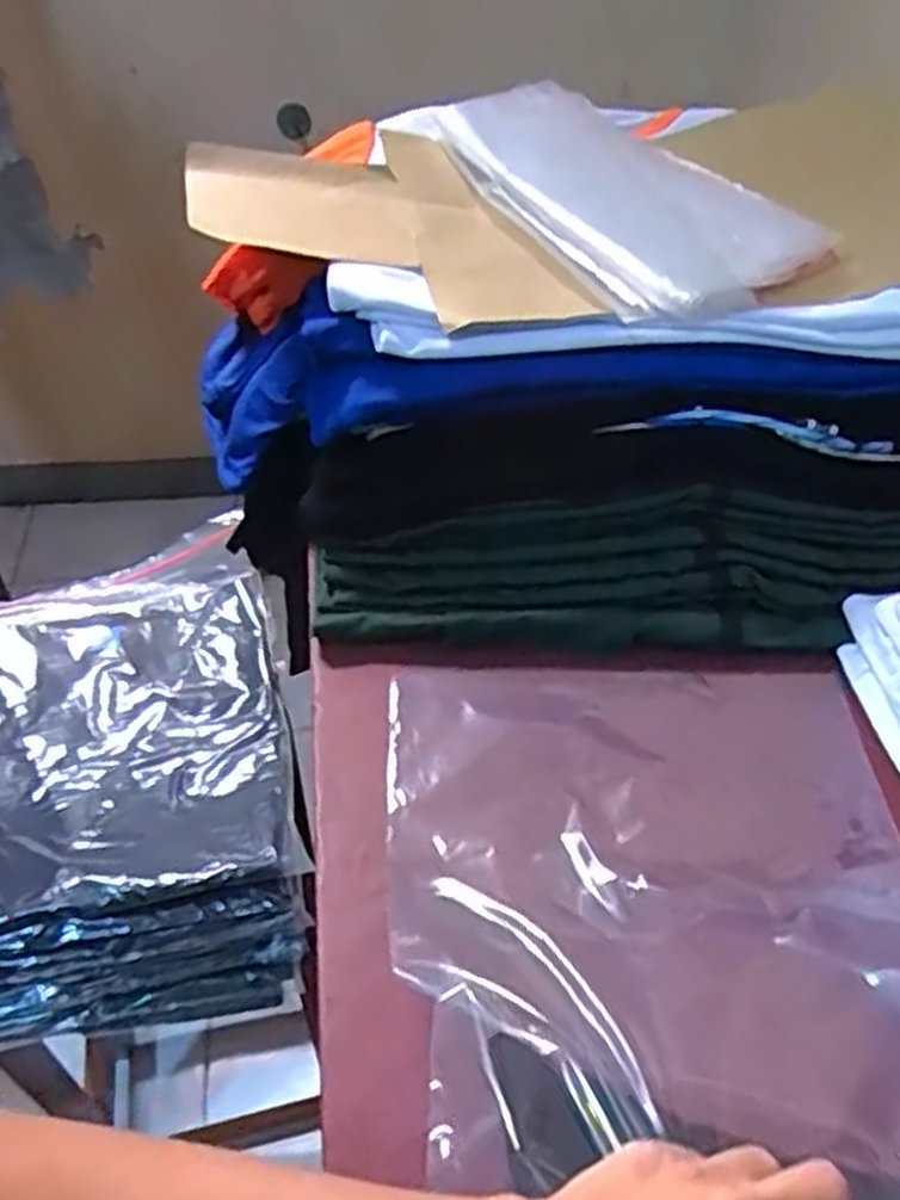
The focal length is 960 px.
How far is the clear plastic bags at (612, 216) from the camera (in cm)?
72.4
